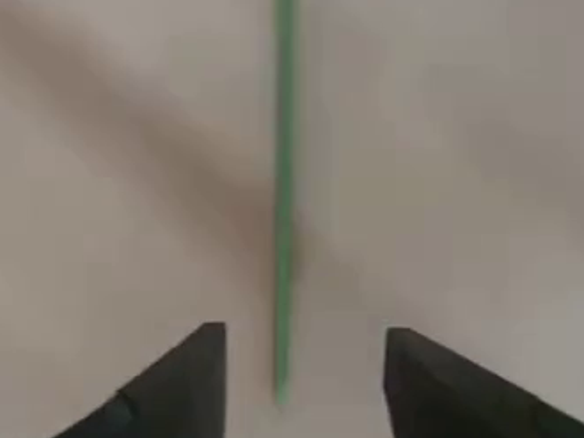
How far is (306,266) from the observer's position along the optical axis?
18.1cm

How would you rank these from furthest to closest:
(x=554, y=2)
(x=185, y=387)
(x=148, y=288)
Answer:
(x=148, y=288) → (x=554, y=2) → (x=185, y=387)

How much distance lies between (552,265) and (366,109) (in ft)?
0.245

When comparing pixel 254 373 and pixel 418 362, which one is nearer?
pixel 418 362

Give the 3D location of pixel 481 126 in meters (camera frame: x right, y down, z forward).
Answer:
(0.054, -0.026, 0.170)

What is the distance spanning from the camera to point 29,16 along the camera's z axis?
0.542 feet

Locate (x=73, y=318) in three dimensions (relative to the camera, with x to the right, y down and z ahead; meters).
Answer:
(-0.074, 0.033, 0.188)

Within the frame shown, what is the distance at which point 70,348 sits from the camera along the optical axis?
0.627ft

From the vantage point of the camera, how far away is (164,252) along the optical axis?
0.594 ft

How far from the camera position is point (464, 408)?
0.242ft

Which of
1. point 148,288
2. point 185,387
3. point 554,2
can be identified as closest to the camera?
point 185,387

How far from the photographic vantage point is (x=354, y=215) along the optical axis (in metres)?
0.176

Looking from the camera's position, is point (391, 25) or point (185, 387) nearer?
point (185, 387)

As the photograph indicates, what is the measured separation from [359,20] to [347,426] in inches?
5.12

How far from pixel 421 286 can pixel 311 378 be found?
0.048 meters

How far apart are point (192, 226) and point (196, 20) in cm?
6.1

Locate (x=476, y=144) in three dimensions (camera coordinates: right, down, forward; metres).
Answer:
(0.053, -0.021, 0.171)

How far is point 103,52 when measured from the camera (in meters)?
0.167

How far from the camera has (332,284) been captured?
182mm

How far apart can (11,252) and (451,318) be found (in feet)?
0.474

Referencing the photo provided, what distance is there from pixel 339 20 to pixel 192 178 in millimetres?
62

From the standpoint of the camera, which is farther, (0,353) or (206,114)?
(0,353)

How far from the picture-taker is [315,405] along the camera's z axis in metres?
0.194
